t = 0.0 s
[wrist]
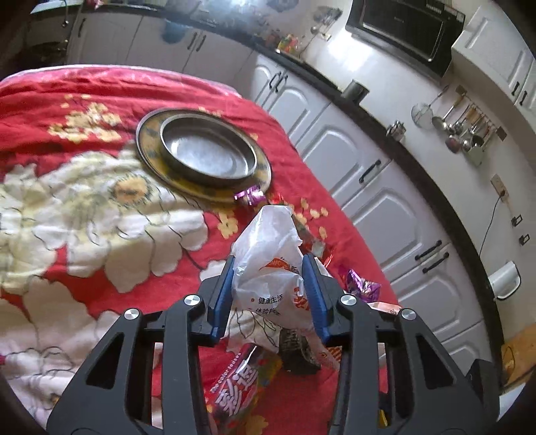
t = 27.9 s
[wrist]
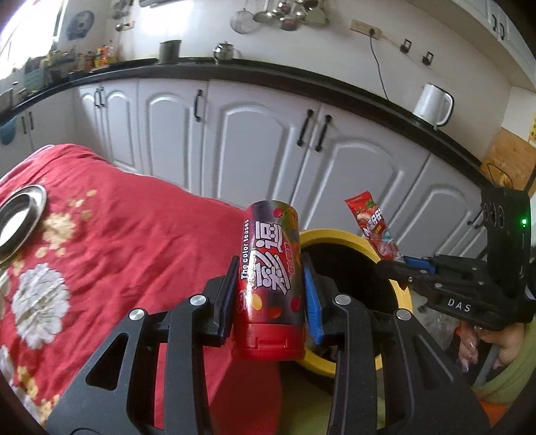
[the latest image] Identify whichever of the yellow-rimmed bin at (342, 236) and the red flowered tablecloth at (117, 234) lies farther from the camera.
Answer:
yellow-rimmed bin
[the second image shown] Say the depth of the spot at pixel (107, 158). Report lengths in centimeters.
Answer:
100.9
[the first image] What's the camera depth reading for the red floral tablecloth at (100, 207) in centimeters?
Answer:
12.5
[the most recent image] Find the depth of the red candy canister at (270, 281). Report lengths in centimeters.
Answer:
9.1
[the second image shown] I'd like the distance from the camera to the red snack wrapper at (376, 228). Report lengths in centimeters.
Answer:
17.7
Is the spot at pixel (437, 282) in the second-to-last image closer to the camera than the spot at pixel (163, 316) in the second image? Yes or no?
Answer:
No
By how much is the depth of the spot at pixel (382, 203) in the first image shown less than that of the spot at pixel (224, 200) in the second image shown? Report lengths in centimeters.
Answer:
17.1
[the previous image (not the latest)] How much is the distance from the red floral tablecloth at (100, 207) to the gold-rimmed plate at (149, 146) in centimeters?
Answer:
10.2
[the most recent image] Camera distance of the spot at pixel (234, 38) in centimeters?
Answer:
88.5
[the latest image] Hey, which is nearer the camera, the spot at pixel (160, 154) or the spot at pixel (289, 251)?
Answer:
spot at pixel (289, 251)
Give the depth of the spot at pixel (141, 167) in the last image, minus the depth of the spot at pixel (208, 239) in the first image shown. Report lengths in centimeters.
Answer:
76.4
